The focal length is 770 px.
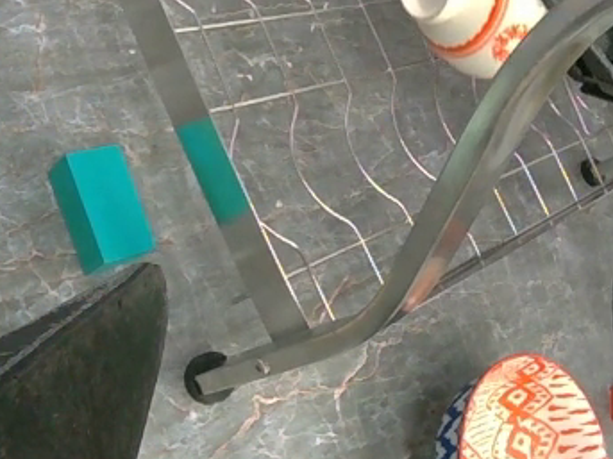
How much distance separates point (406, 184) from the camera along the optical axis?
1.580 ft

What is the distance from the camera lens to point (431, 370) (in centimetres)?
45.0

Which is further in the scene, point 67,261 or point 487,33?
point 487,33

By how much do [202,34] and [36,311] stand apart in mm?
175

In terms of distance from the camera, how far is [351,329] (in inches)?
10.22

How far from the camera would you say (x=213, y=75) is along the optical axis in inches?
16.65

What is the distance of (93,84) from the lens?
0.381 meters

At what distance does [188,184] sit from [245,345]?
85 mm

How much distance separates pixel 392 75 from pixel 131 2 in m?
0.213

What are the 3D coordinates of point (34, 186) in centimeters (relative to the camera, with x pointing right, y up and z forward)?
(-11.7, 1.9, 35.2)

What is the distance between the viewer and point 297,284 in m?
0.414

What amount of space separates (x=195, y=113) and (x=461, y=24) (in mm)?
155

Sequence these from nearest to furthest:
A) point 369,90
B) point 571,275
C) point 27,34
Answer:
point 27,34
point 369,90
point 571,275

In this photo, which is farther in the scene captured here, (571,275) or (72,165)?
(571,275)

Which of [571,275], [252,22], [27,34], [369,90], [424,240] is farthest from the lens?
[571,275]

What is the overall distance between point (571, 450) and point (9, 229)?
0.322 m

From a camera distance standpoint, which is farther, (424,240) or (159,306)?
(424,240)

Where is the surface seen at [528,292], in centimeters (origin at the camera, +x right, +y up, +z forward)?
(15.2, -4.3, 51.9)

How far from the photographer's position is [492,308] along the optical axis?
1.622 feet

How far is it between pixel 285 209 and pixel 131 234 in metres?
0.103

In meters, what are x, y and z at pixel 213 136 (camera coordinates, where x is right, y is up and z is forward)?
(-0.037, 0.039, 0.323)

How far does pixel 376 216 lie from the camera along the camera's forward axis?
0.460 meters

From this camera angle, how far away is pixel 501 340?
1.613 feet
